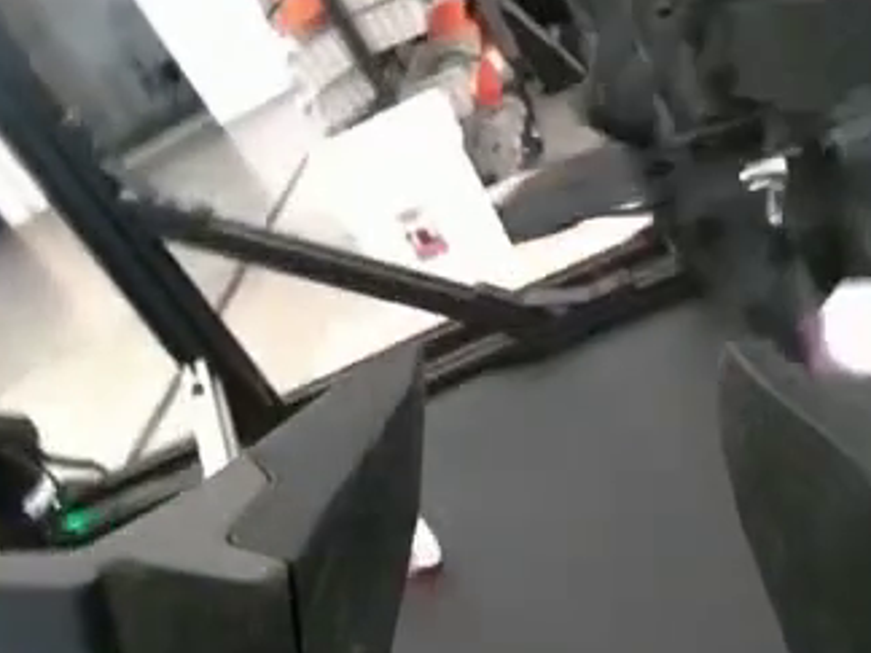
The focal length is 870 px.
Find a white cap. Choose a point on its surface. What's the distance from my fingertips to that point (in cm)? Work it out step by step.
Where the fingertips would meet: pixel (568, 376), depth ≈ 10.9 cm
White cap: pixel (861, 326), depth ≈ 30.5 cm
Forward = object depth − fingertip depth = 30.5 − 10.9 = 19.6 cm
Right of the fingertips ≈ 12.3 cm
Down from the fingertips ≈ 1.6 cm
Straight-line distance = √(forward² + right² + down²) = √(19.6² + 12.3² + 1.6²) = 23.2 cm
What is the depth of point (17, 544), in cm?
69.7
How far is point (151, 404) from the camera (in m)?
3.20
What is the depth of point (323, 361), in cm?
73.0
